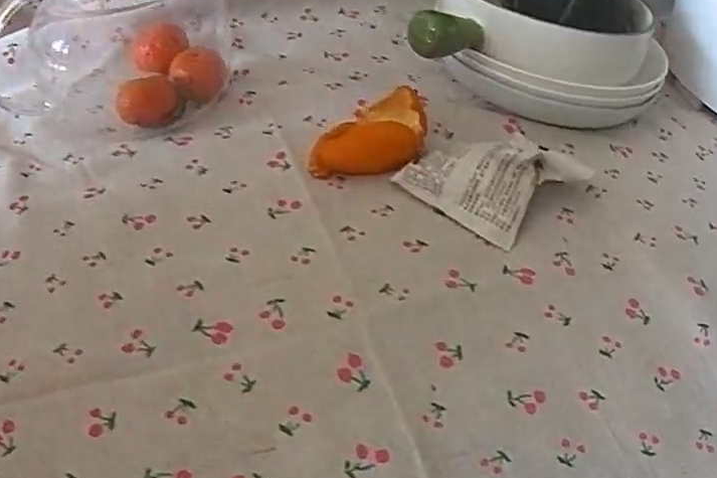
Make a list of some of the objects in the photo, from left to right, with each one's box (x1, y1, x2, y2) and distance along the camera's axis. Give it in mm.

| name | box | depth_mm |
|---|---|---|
| orange tomato | [115, 74, 184, 128] | 350 |
| orange tomato | [131, 22, 189, 74] | 349 |
| orange tomato | [167, 46, 227, 105] | 371 |
| orange pumpkin piece | [309, 86, 427, 177] | 332 |
| crumpled paper packet | [392, 138, 594, 250] | 313 |
| white bowl | [442, 55, 662, 130] | 351 |
| white bowl | [456, 39, 669, 105] | 353 |

